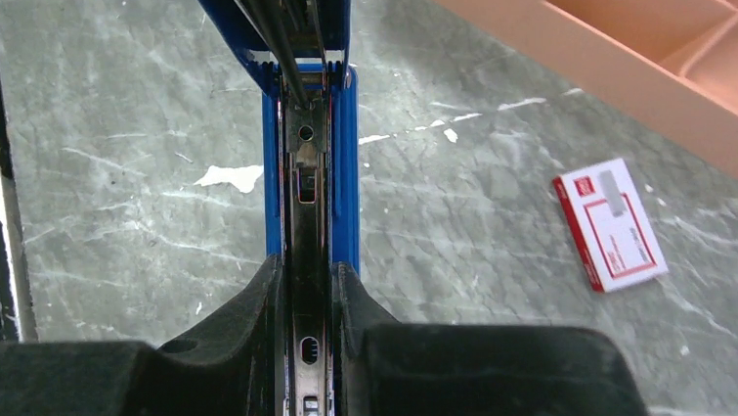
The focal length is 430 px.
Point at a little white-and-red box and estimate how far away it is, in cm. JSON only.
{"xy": [618, 248], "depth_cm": 23.3}
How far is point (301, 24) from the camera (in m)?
0.102
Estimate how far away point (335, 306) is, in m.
0.104
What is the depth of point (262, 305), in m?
0.098
